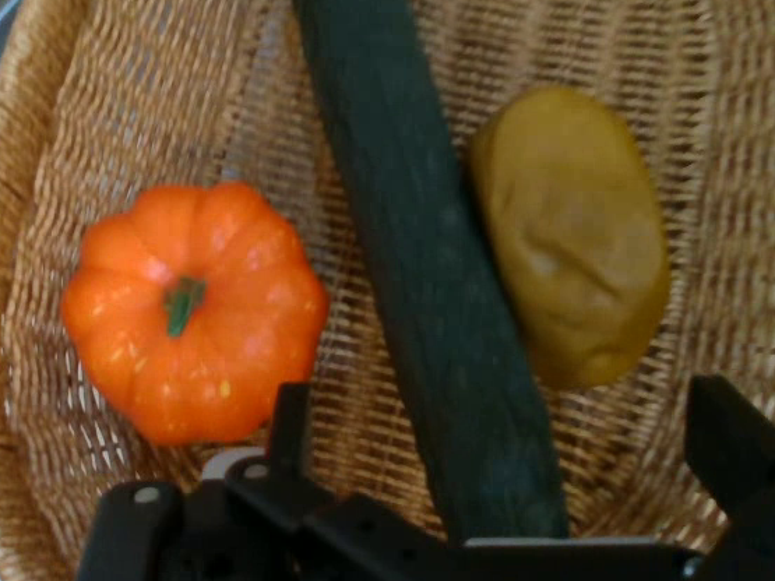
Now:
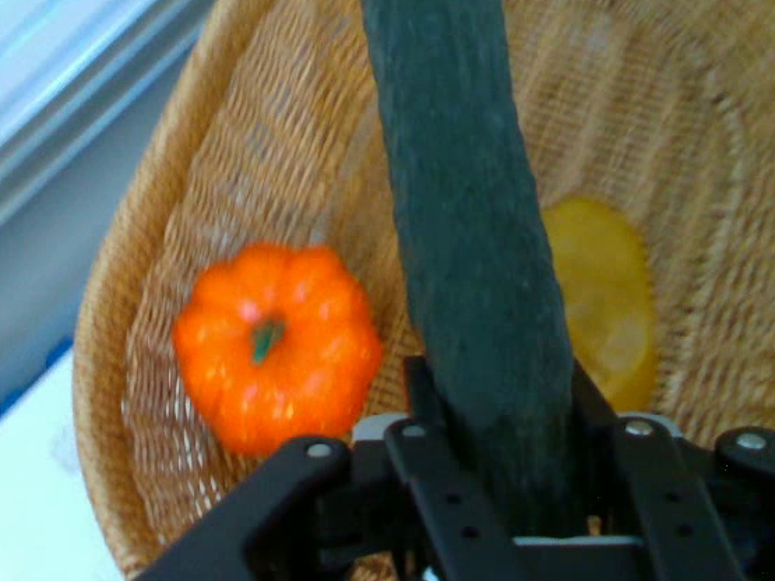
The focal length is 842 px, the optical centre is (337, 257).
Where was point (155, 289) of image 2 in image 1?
[32, 258]
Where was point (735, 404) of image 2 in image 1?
[750, 308]
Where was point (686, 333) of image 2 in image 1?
[681, 232]
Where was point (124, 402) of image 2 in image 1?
[9, 403]
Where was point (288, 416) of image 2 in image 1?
[224, 395]
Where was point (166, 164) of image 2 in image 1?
[23, 99]
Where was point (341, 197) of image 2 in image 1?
[253, 124]
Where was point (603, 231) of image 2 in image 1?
[584, 118]
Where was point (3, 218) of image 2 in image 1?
out of view
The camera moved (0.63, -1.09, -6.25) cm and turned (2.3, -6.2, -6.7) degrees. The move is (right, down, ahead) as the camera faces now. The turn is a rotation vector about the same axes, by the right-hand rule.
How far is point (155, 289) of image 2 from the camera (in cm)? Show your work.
In image 1: (32, 258)
Lens distortion: small
With the camera's turn undone = (32, 258) rotated by (-2.3, 6.2, 6.7) degrees = (131, 262)
Shift in y = 262 - 289 = -27 px
Pixels from centre = 262 - 257 = 5 px
Depth = (focal length × move down - pixels from centre × move ahead) / shift = (842 × (-1.09) - 5 × (-6.25)) / (-27) = (-917.78 - (-31.25)) / (-27) = -886.53 / (-27) = 32.8 cm
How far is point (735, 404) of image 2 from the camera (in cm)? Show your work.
In image 1: (750, 308)
Lens distortion: small
With the camera's turn undone = (750, 308) rotated by (-2.3, 6.2, 6.7) degrees = (860, 403)
Shift in x = 860 - 735 = 125 px
Pixels from centre = 860 - 337 = 523 px
Depth = (focal length × move right - pixels from centre × move ahead) / shift = (842 × 0.63 - 523 × (-6.25)) / 125 = (530.46 - (-3268.75)) / 125 = 3799.21 / 125 = 30.4 cm
